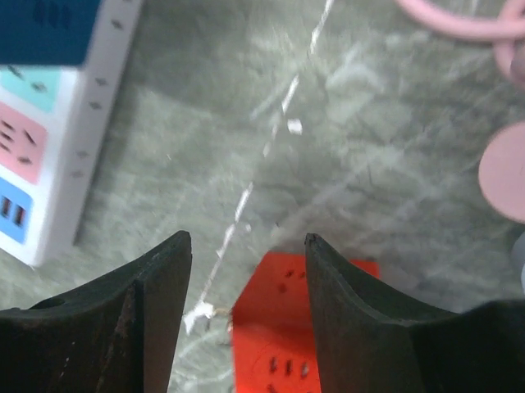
Q: To reach the red plastic cube socket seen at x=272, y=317, what x, y, z offset in cm should be added to the fingertip position? Axes are the camera's: x forward, y right, z down.
A: [-0.8, 1.0, 3.0]
